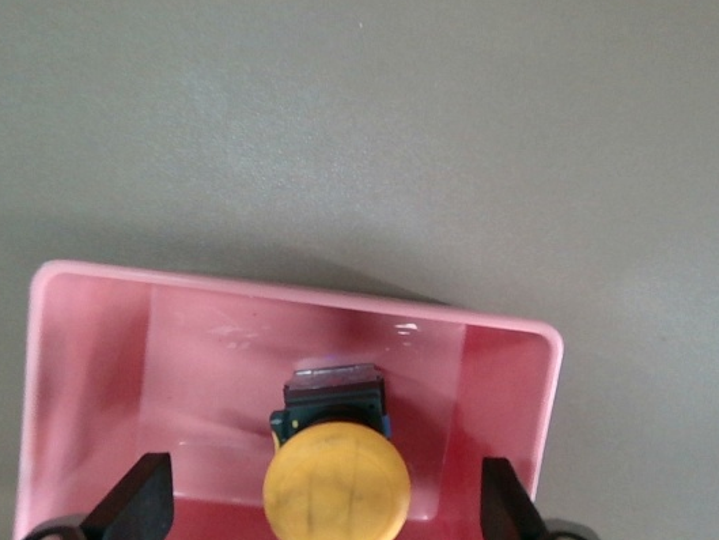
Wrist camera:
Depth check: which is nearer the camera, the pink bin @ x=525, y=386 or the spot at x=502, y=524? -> The spot at x=502, y=524
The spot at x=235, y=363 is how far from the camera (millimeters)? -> Approx. 210 millimetres
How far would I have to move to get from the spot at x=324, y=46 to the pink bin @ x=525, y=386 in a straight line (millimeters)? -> Approx. 144 millimetres
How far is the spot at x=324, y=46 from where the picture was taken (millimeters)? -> Approx. 203 millimetres
